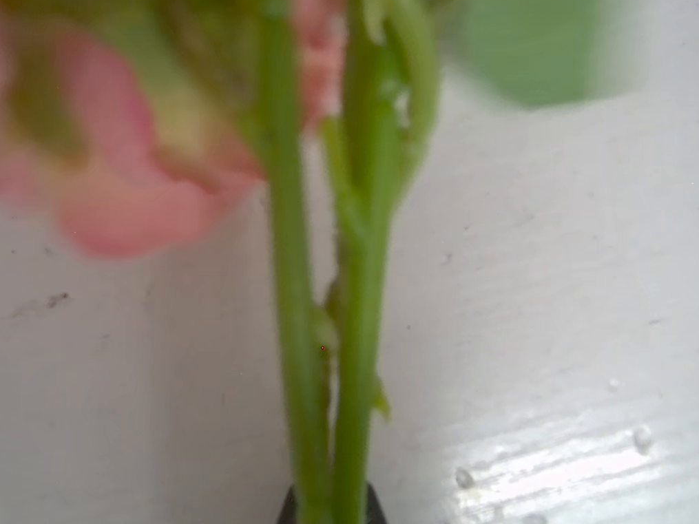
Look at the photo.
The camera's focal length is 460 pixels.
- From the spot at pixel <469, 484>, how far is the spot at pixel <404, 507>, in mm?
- 14 millimetres
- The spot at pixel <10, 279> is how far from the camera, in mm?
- 89 millimetres
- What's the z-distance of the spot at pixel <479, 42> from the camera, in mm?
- 88 millimetres
